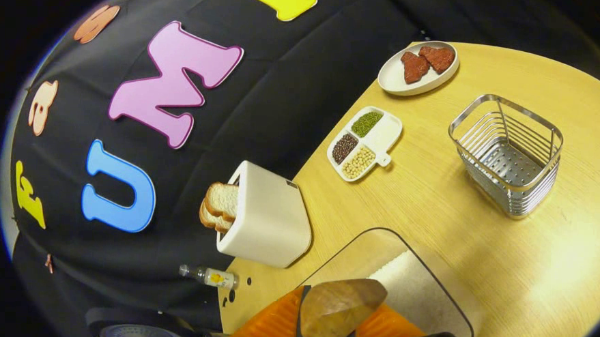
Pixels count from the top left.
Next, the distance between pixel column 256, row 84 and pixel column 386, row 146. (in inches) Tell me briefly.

The 3D distance between pixel column 256, row 84 and pixel column 386, row 146 comes to 16.4 inches.

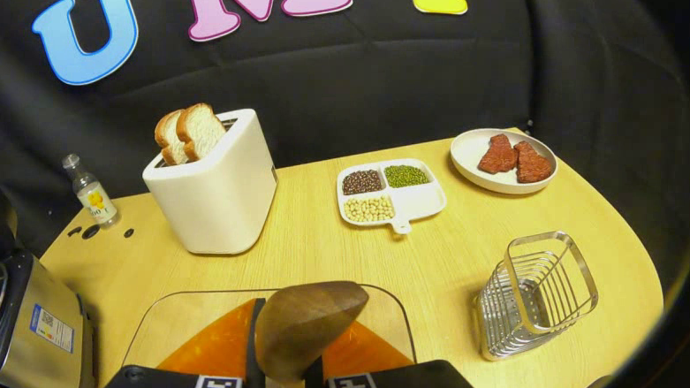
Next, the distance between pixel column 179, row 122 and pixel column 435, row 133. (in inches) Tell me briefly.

The 3D distance between pixel column 179, row 122 and pixel column 435, row 133 comes to 25.2 inches.

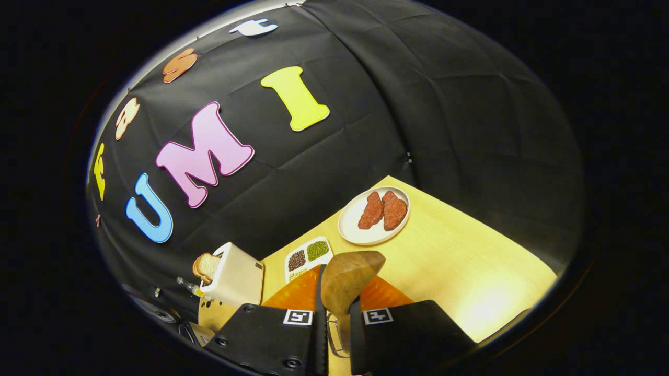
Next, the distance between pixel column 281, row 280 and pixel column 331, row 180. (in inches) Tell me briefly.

The 3D distance between pixel column 281, row 280 and pixel column 331, row 180 comes to 18.1 inches.

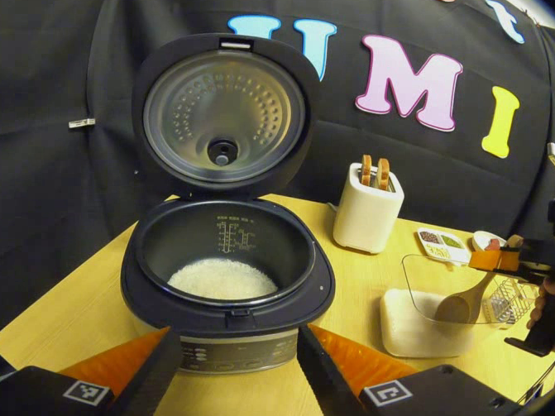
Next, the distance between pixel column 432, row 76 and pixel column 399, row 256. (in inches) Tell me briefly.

The 3D distance between pixel column 432, row 76 and pixel column 399, row 256 comes to 25.5 inches.

